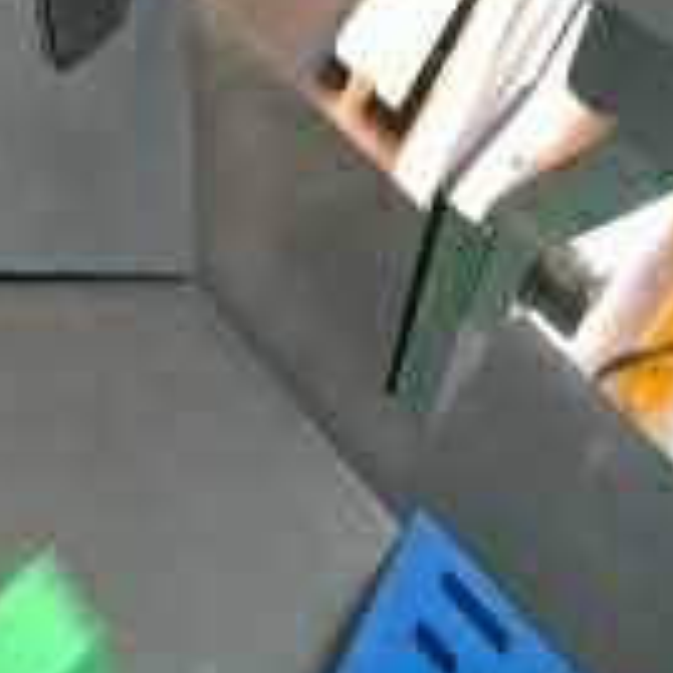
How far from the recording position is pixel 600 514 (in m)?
0.571

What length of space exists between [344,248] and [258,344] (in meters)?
0.088

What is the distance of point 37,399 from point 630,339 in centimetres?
44.9

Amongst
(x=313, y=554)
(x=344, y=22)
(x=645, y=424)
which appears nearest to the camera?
(x=313, y=554)

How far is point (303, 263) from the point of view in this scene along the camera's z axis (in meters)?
0.631

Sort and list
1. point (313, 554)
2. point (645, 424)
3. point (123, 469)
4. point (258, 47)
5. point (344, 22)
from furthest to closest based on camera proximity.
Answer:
point (344, 22)
point (258, 47)
point (645, 424)
point (313, 554)
point (123, 469)

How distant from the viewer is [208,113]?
0.663 metres

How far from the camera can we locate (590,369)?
2.076 feet

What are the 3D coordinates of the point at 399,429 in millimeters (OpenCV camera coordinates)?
(45, 52, 604)

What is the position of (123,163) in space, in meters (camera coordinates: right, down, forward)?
(-0.158, -0.097, 0.563)

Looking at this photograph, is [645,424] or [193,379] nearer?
[193,379]

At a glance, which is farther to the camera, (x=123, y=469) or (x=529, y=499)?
(x=529, y=499)

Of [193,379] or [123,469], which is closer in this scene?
[123,469]

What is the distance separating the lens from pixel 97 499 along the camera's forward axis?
14.74 inches

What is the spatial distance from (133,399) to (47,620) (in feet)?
0.962

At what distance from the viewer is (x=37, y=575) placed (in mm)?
176

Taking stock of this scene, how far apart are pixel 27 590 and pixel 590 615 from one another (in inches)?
18.43

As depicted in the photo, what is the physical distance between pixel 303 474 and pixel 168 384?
0.358ft

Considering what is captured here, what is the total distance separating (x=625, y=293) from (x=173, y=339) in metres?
0.352

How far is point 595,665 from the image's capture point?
1.837 feet

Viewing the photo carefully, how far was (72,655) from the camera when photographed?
0.171m

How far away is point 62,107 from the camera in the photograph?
1.656ft

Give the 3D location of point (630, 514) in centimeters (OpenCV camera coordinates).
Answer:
(19.4, 9.0, 56.7)
